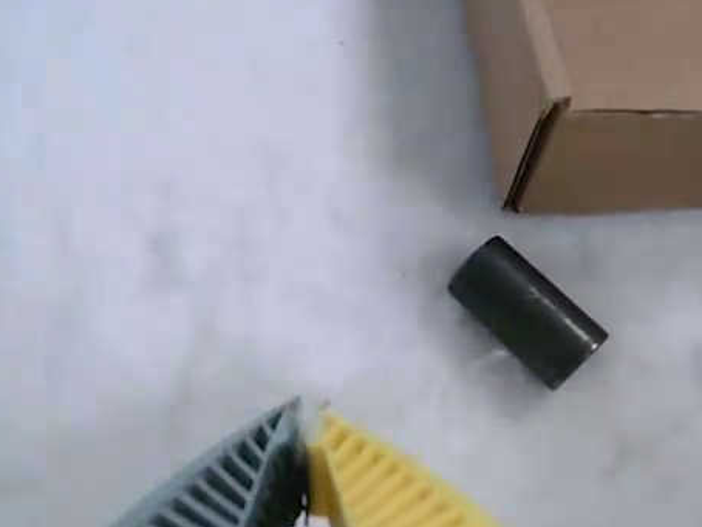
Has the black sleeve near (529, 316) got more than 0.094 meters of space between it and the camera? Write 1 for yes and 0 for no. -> 1
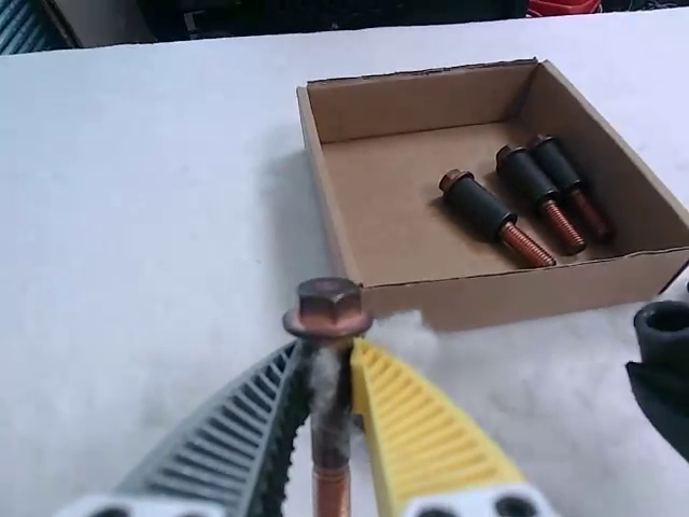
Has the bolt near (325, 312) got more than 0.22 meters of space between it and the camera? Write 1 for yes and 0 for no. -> 0
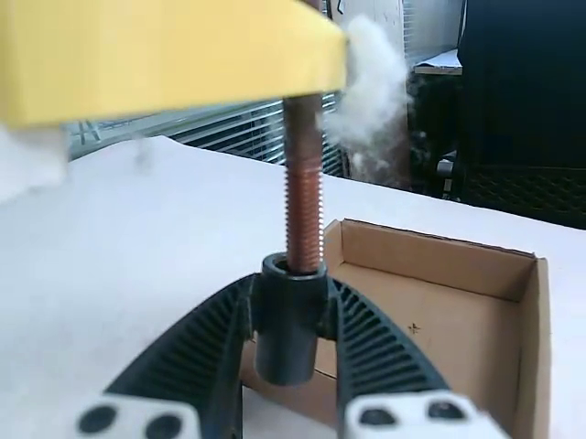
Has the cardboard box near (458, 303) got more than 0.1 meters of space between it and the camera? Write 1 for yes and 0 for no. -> 1
